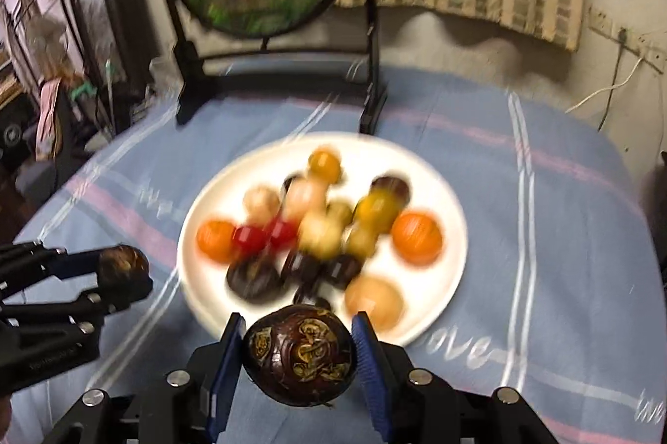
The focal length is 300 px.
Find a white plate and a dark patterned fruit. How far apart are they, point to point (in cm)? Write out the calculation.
White plate: pixel (429, 287), depth ≈ 22.6 cm
Dark patterned fruit: pixel (342, 269), depth ≈ 22.8 cm
Offset across the image ≈ 7.3 cm
Depth offset = 22.8 - 22.6 = 0.2 cm
Total distance = √(offset across the image² + depth offset²) = √(7.3² + 0.2²) = 7.3 cm
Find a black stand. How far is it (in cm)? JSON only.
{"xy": [202, 87], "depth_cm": 50.7}
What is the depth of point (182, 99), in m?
0.489
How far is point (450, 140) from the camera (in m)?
0.341
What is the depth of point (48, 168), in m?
1.400
